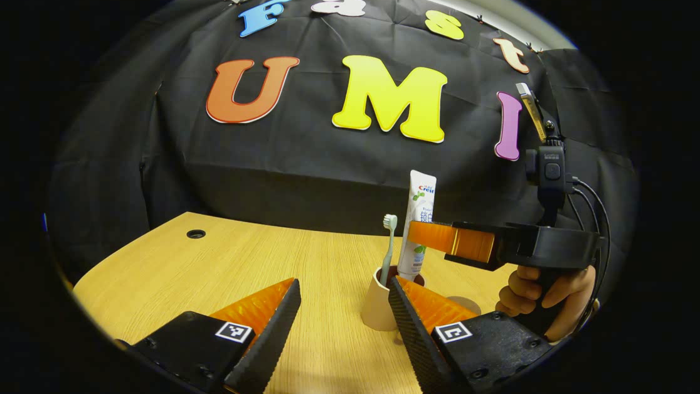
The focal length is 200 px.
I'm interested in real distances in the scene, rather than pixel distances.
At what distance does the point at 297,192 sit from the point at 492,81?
2.708 feet

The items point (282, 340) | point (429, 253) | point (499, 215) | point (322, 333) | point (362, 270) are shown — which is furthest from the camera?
point (499, 215)

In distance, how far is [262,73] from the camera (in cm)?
43.4

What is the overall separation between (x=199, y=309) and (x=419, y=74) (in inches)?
30.59

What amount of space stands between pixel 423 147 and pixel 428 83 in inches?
9.26

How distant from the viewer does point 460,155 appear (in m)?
0.519

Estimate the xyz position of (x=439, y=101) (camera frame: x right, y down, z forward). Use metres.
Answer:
(0.265, -0.321, 0.491)

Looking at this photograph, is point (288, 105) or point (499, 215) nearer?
point (288, 105)

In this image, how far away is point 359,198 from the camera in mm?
519

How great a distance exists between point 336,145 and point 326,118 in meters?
0.087

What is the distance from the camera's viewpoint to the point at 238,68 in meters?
0.410

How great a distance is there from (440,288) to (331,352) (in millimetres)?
245

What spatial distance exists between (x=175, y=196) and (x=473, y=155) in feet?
3.049

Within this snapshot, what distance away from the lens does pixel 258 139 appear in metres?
0.461

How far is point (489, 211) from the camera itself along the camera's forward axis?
574 mm

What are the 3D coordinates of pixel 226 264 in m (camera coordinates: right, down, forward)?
(-0.219, 0.135, 0.289)

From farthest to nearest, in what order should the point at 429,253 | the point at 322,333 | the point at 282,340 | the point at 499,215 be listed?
the point at 499,215 → the point at 429,253 → the point at 322,333 → the point at 282,340

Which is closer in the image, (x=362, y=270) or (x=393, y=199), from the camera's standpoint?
(x=362, y=270)

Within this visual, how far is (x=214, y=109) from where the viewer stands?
16.60 inches

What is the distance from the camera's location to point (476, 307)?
0.246m

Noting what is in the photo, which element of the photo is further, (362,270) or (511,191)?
(511,191)

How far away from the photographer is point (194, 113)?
40.6 centimetres

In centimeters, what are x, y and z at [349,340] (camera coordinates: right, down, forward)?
(0.0, 20.0, 18.7)
